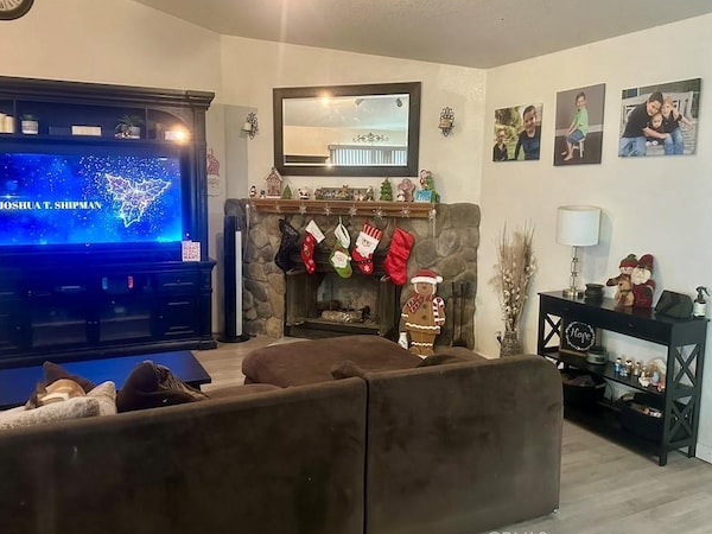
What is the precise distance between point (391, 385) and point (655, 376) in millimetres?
1929

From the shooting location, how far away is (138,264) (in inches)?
178

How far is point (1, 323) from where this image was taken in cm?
420

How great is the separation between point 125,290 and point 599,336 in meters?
3.58

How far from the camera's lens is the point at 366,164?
504 centimetres

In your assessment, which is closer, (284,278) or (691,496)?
(691,496)

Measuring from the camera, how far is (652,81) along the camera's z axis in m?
3.25

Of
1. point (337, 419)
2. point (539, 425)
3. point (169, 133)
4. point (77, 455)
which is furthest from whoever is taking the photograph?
point (169, 133)

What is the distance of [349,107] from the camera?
5.03 metres

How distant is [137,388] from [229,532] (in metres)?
0.56

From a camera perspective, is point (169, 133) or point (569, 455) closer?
point (569, 455)

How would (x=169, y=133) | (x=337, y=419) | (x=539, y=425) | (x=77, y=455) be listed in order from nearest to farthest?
(x=77, y=455) → (x=337, y=419) → (x=539, y=425) → (x=169, y=133)

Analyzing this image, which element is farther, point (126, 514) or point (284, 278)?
point (284, 278)

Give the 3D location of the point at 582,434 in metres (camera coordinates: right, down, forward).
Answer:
(1.33, 0.99, 3.34)

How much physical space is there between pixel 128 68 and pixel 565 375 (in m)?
4.16

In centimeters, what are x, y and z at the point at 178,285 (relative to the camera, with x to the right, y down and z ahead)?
(-148, 15, 469)

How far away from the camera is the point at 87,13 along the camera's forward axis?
447 centimetres

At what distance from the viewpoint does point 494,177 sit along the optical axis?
4.68 metres

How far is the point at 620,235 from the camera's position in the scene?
349 centimetres

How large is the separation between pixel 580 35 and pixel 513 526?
2873mm

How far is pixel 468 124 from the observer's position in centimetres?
480

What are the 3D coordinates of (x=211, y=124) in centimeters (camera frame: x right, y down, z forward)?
(-132, -131, 513)

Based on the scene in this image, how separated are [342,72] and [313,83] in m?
0.28
